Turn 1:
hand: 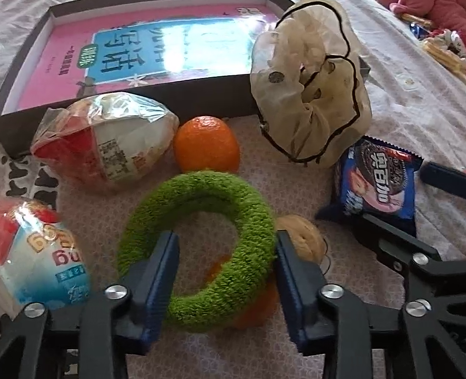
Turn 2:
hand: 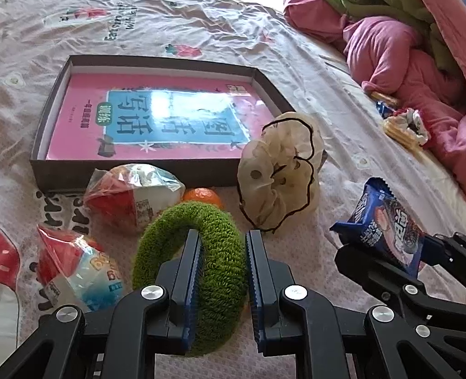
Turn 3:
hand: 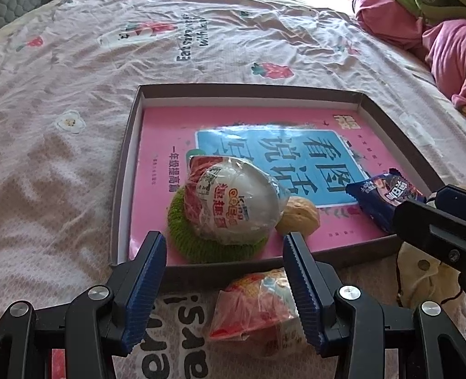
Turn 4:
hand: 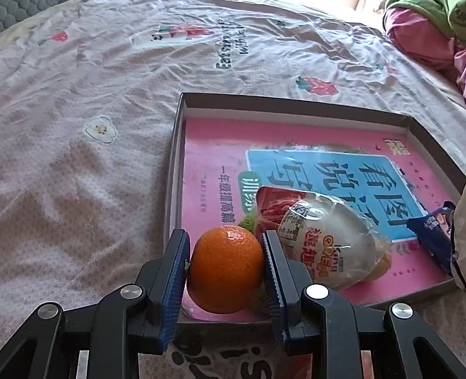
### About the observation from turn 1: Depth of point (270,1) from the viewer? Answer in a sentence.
Relative to the camera, point (270,1) sits at a depth of 12.9 inches.

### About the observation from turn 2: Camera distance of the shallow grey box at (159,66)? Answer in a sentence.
Seen from the camera, the shallow grey box at (159,66) lies at a depth of 15.2 inches.

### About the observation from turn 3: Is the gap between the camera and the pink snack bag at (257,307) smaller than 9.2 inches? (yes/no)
yes

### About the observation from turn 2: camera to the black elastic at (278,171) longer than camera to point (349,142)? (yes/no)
no

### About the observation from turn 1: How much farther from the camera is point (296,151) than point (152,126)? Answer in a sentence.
Along the optical axis, point (296,151) is offset behind point (152,126) by 1.3 inches.

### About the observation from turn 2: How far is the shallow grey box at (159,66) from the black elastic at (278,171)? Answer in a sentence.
Measured point to point, the shallow grey box at (159,66) and the black elastic at (278,171) are 10.4 inches apart.

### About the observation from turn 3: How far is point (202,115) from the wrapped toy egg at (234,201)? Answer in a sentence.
The vector from point (202,115) to the wrapped toy egg at (234,201) has a length of 7.4 inches.

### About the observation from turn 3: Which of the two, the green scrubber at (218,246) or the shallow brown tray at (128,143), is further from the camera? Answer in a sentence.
Comparing the green scrubber at (218,246) with the shallow brown tray at (128,143), the object at greater depth is the shallow brown tray.

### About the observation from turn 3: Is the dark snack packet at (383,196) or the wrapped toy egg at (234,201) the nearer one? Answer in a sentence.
In the comparison between the dark snack packet at (383,196) and the wrapped toy egg at (234,201), the closer to the camera is the wrapped toy egg.

